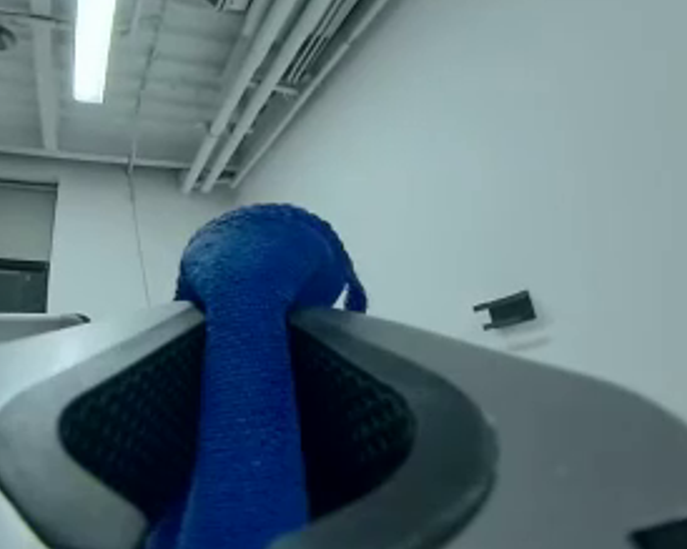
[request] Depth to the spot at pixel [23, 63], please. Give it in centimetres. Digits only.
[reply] 155.5
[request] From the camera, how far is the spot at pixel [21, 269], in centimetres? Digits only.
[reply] 235.2
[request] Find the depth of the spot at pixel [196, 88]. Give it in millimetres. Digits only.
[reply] 2287
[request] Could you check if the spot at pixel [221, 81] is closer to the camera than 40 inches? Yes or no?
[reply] no
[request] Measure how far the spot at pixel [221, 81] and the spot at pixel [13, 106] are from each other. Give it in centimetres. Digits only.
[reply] 160.5
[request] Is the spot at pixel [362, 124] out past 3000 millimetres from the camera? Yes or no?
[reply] no
